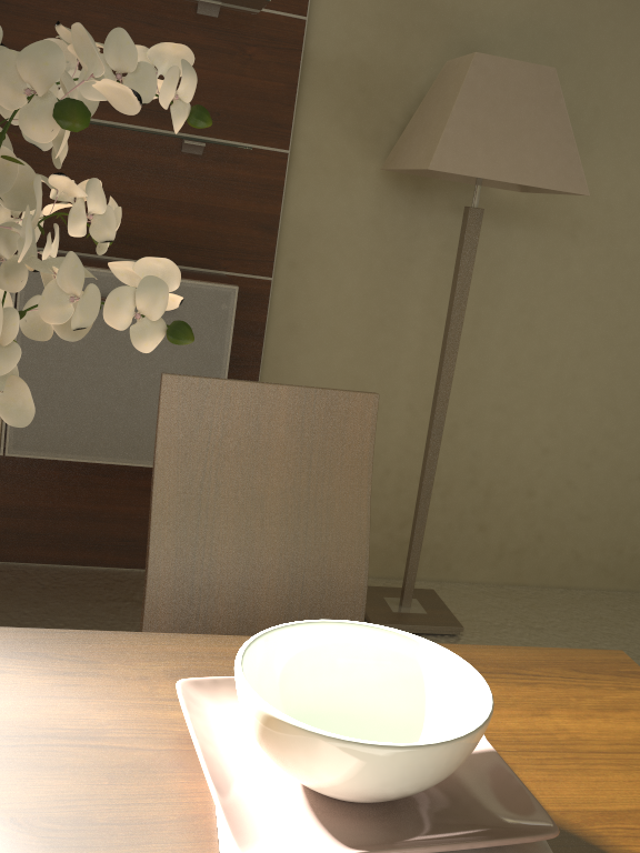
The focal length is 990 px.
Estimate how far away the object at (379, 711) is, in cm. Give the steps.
Edges: (237, 698), (492, 698)
True span ≈ 23.1 cm
Span in pixels = 492 - 237 = 255 px
Depth = focal length × true span / span in pixels = 990 × 23.1 / 255 = 89.7 cm
